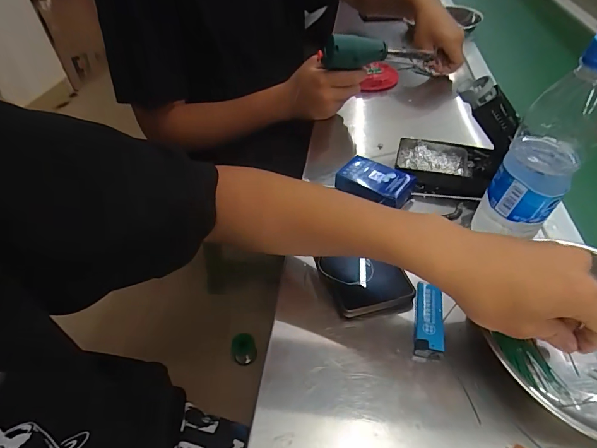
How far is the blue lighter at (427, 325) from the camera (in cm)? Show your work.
Edge pixels: (429, 284), (428, 358)
True span ~ 7.0 cm
Apparent span = sqrt((429 - 428)**2 + (358 - 284)**2) = 74 px
Focal length ~ 350 px
Depth = focal length * true span / apparent span = 350 * 7.0 / 74 = 33.1 cm
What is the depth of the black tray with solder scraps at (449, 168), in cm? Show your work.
Edge pixels: (395, 162), (494, 175)
True span ~ 13.6 cm
Apparent span = sqrt((494 - 395)**2 + (175 - 162)**2) = 100 px
Depth = focal length * true span / apparent span = 350 * 13.6 / 100 = 47.6 cm
